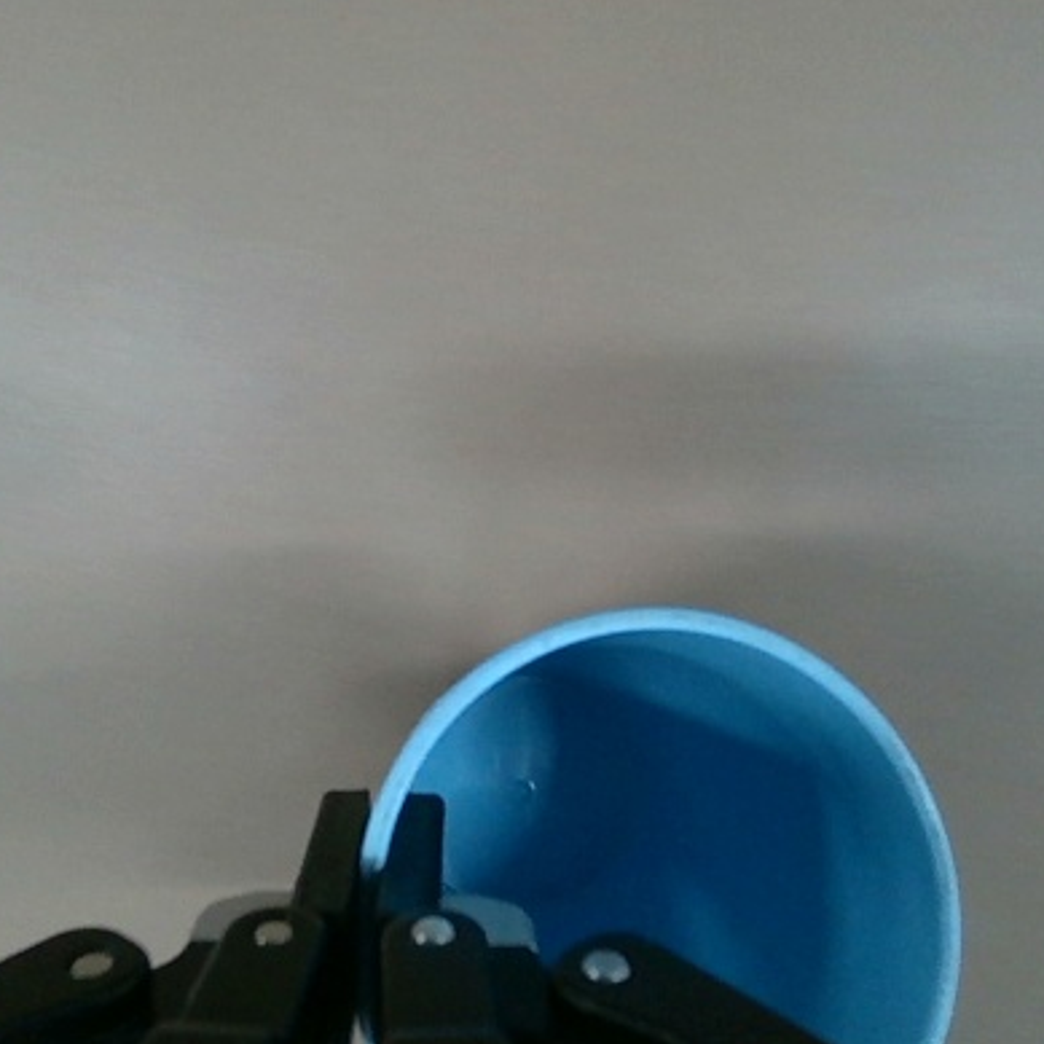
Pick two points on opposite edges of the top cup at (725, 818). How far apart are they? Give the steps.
Actual span ≈ 7.7 cm
Endpoints: (431, 713), (956, 902)
Apparent span = √((956 − 431)² + (902 − 713)²) = 558 px
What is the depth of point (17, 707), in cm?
23.9
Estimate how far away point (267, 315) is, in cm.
23.0
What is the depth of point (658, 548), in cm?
23.3
